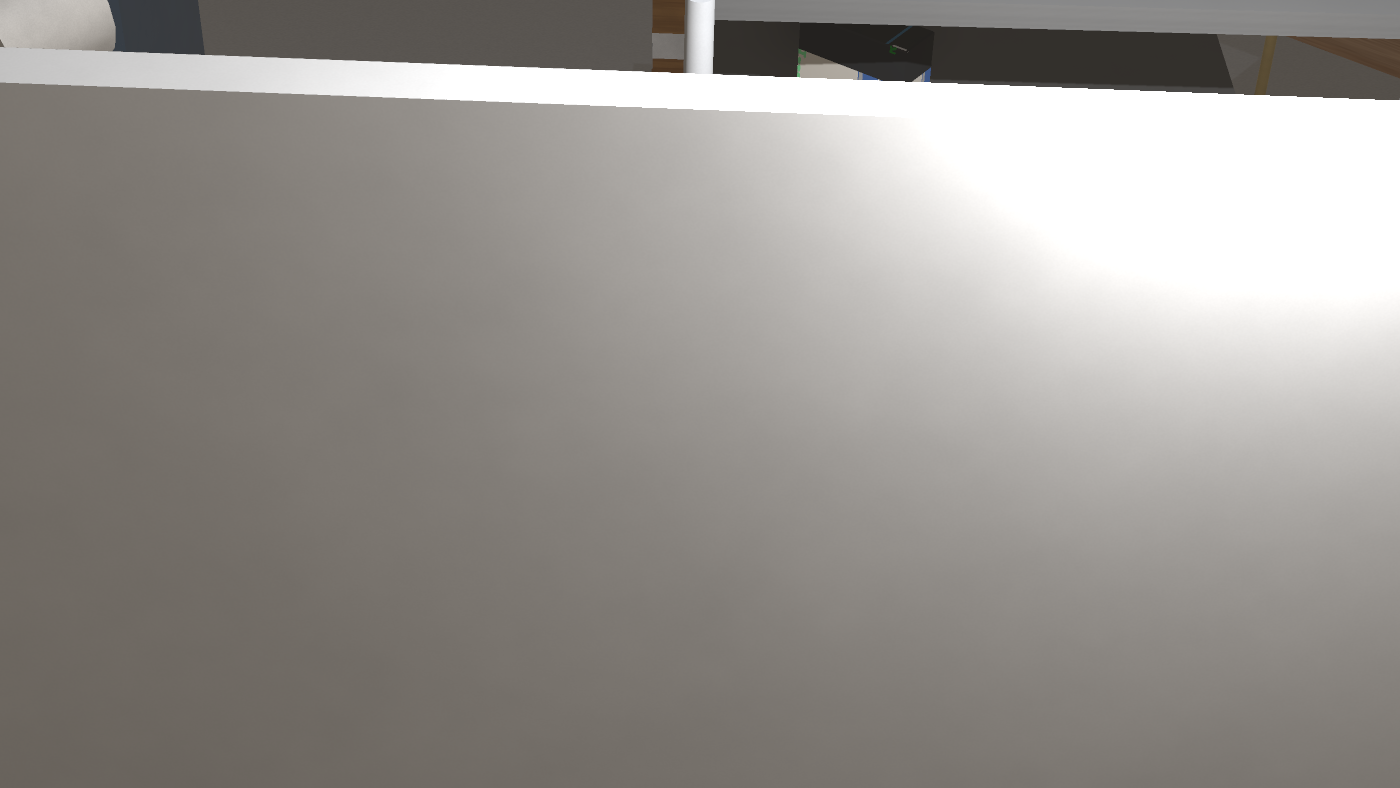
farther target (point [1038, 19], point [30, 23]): Point [30, 23]
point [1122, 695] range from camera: 0.8 m
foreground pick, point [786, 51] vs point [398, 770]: Point [398, 770]
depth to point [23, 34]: 1.3 m
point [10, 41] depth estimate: 1.3 m
